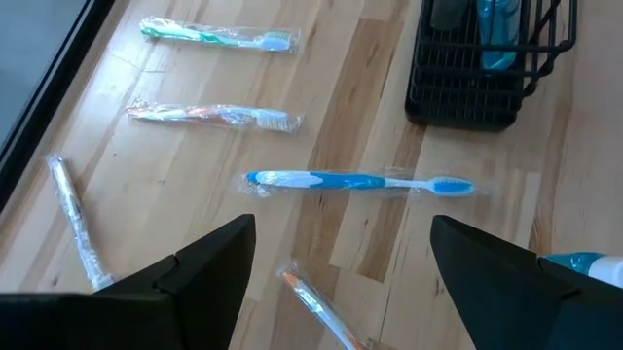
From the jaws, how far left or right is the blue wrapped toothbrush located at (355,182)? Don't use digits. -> Right: twenty-three millimetres
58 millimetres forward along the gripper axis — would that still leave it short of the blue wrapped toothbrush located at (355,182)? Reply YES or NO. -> YES
